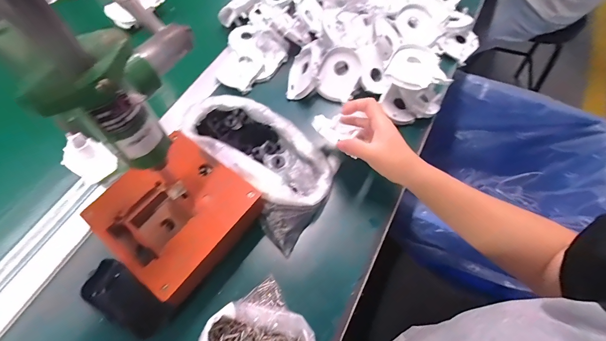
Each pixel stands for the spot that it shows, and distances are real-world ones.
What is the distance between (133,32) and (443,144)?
2.756 ft

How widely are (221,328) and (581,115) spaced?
845 mm

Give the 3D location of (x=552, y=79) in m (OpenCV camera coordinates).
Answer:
(1.000, -0.364, 1.233)

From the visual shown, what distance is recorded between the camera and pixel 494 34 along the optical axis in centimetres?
100.5

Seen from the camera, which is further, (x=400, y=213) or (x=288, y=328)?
(x=400, y=213)

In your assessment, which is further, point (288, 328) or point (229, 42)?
point (229, 42)

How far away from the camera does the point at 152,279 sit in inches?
12.51

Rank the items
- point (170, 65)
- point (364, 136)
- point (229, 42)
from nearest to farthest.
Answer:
point (170, 65)
point (364, 136)
point (229, 42)

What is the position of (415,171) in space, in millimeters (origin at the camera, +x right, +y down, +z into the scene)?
(137, 1, 377)

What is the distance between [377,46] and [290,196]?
0.297m

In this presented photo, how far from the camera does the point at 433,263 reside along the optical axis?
2.061ft

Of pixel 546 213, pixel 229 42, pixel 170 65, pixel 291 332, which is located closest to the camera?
pixel 170 65

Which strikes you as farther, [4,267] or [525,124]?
[525,124]

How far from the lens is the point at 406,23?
1.760ft

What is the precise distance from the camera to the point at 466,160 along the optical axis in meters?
0.925

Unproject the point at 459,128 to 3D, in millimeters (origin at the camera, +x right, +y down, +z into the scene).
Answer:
(433, -116, 851)

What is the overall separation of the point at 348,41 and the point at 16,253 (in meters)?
0.626

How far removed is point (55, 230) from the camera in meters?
0.518

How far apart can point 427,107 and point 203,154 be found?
1.109 feet

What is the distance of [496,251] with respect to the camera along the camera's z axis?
0.371m

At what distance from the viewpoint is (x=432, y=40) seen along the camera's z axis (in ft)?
1.776

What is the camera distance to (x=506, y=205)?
369 millimetres

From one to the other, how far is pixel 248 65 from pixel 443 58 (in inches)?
13.80
